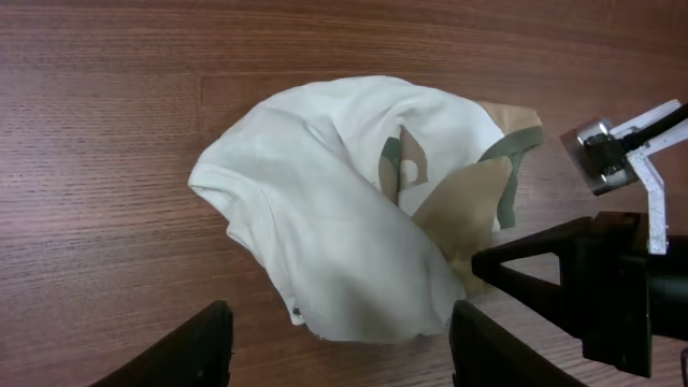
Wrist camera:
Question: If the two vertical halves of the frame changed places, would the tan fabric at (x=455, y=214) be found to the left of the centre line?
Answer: yes

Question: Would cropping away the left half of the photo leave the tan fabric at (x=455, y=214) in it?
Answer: yes

